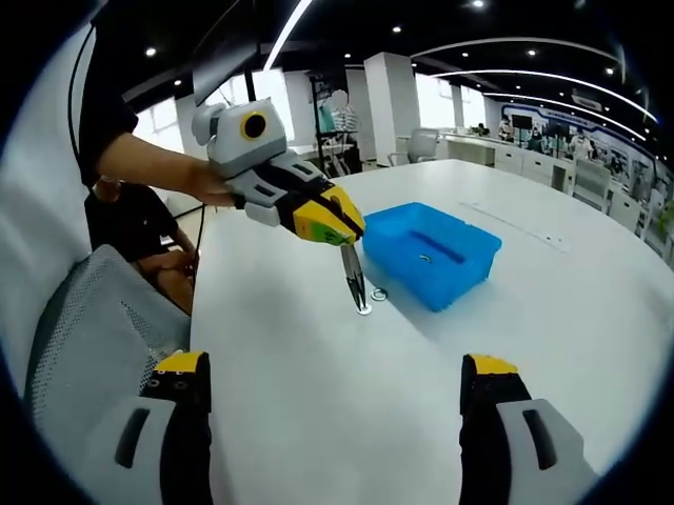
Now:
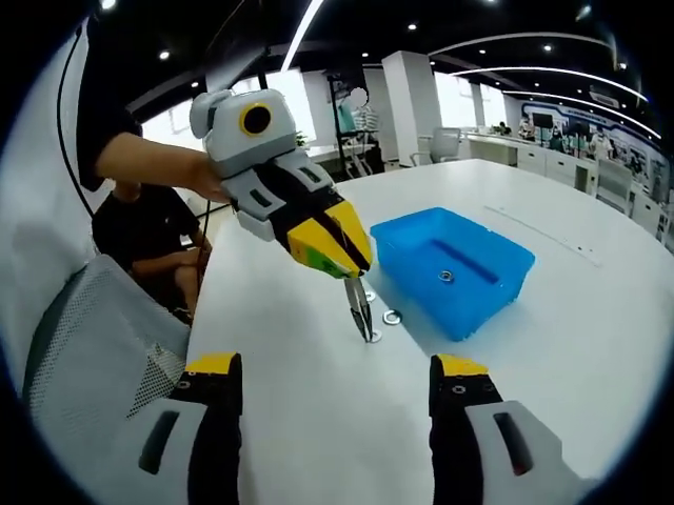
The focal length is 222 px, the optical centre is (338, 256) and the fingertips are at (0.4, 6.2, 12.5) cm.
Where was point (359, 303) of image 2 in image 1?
[353, 272]
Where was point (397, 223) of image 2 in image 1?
[378, 216]
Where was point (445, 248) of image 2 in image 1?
[422, 237]
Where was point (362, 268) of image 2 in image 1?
[358, 234]
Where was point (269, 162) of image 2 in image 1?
[265, 162]
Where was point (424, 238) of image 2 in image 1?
[403, 229]
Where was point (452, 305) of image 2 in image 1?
[430, 282]
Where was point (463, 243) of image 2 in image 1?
[438, 233]
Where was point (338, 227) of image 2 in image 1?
[337, 202]
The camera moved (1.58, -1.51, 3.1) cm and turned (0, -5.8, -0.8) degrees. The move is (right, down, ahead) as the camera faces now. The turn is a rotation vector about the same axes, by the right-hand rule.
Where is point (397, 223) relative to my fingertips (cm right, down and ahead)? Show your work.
In image 1: (378, 216)
Lens distortion: small
Corrected for the turn = (378, 216) rotated by (0, 5.8, 0.8) degrees = (402, 216)
Parallax in y = 216 - 223 = -7 px, too small to triangulate
Estimated depth ~ 27.9 cm
Right of the camera ~ 7.7 cm
Down from the camera ~ -4.3 cm
From the fingertips = (right, down, depth) - fingertips = (7.7, -4.3, 27.9) - (0.4, 6.2, 12.5) = (7.3, -10.5, 15.4) cm
Between the fingers? no
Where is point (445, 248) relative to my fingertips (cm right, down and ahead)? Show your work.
In image 1: (422, 237)
Lens distortion: small
Corrected for the turn = (422, 237) rotated by (0, 5.8, 0.8) degrees = (449, 238)
Parallax in y = 238 - 248 = -10 px
Pixels from centre = 238 - 256 = -18 px
Depth = (focal length * move down - pixels from centre * move ahead) / parallax = (222 * (-1.51) - (-18) * 3.1) / (-10) = (-335.22 - (-55.8)) / (-10) = -279.42 / (-10) = 27.9 cm
Right of the camera ~ 14.7 cm
Down from the camera ~ -1.1 cm
From the fingertips = (right, down, depth) - fingertips = (14.7, -1.1, 27.9) - (0.4, 6.2, 12.5) = (14.3, -7.3, 15.4) cm
Between the fingers? no
